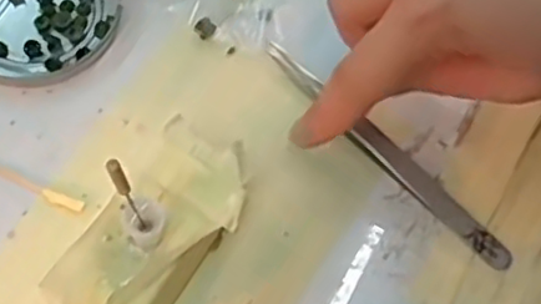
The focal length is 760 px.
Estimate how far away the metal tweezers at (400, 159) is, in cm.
31.0
